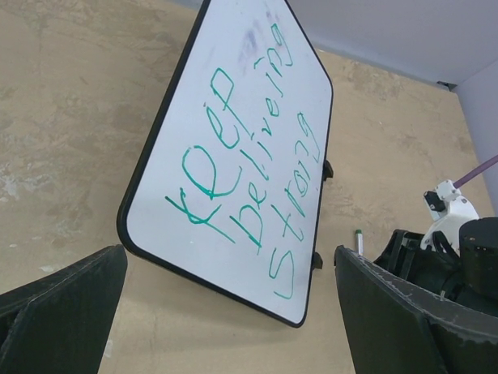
- fingertips to the whiteboard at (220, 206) along approach axis: 13cm
- the whiteboard L/R of the gripper: left
